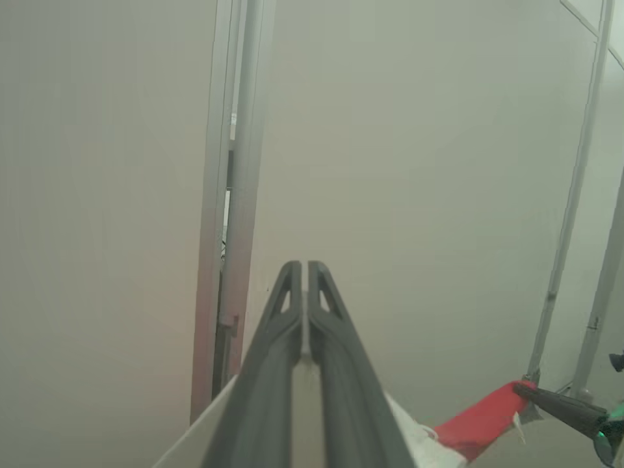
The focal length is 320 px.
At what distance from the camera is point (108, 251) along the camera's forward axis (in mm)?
360

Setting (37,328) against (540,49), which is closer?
(37,328)

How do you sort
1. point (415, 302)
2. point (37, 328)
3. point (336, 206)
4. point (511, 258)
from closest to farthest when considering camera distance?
point (37, 328) < point (336, 206) < point (415, 302) < point (511, 258)

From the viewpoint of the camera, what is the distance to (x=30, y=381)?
0.329m

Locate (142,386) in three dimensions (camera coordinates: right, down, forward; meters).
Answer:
(-0.220, 0.198, 0.396)

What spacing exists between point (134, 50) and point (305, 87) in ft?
0.745

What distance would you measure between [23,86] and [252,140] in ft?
0.818

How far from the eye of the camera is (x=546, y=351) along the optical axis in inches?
36.86

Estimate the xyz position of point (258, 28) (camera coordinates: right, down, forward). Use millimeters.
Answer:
(-70, -268, 420)

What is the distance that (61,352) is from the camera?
343mm

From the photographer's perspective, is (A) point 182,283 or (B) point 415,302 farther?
(B) point 415,302

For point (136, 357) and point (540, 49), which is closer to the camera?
point (136, 357)

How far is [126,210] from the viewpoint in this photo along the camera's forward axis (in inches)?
14.38

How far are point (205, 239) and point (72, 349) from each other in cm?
19.8

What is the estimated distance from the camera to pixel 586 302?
0.884m

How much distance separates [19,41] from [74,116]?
7.8cm

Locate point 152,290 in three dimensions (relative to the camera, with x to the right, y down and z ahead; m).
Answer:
(-0.199, 0.071, 0.392)

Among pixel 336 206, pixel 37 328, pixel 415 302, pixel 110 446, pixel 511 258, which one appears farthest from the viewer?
pixel 511 258

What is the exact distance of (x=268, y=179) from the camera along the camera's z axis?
0.472 meters

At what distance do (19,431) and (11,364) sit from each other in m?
0.084

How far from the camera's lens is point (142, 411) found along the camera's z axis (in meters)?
0.400

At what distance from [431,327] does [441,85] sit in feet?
1.680

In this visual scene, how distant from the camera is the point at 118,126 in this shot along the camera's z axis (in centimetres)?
35.1
